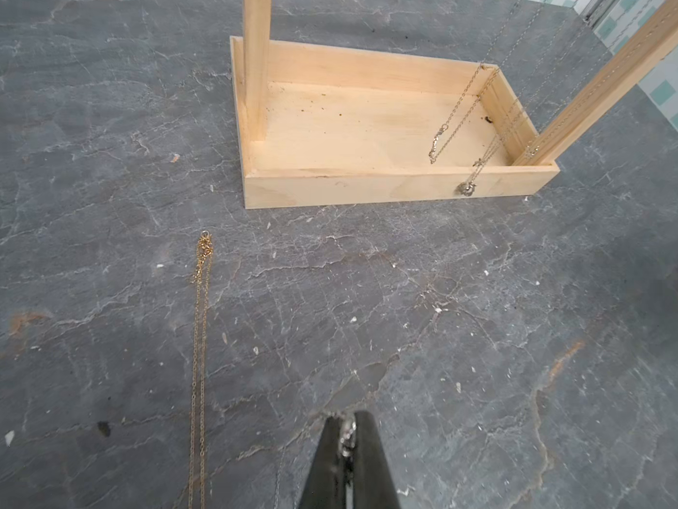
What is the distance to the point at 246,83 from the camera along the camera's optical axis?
239 millimetres

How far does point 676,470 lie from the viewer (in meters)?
0.25

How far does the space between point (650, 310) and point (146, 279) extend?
44.9cm

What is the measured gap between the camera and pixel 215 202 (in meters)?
0.26

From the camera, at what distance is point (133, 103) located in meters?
0.28

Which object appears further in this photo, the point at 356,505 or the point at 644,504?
the point at 644,504

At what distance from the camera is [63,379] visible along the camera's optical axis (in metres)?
0.18

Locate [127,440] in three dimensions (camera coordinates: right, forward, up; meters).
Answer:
(-0.115, 0.180, -0.095)

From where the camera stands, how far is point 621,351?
0.28 meters

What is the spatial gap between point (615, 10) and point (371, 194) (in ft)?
2.48

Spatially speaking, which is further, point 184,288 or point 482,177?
point 482,177

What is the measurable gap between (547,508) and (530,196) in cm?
26.4

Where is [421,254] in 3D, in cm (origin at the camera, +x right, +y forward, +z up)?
(7.2, 28.0, 0.1)

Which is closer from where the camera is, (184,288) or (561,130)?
(184,288)

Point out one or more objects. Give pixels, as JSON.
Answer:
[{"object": "silver necklace", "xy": [347, 436]}, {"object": "gold necklace", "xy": [199, 373]}]

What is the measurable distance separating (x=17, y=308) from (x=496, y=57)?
22.95 inches

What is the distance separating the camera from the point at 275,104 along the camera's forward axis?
0.32 meters

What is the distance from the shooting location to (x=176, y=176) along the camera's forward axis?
0.847ft
